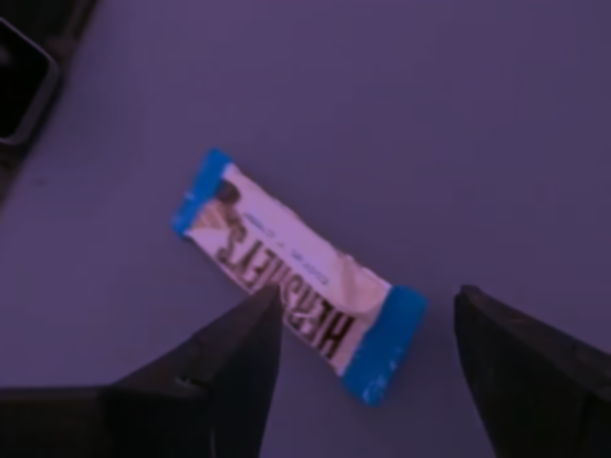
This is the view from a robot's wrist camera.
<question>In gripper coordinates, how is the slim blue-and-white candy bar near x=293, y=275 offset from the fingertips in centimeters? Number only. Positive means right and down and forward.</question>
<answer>[-2.2, -0.2, 1.2]</answer>
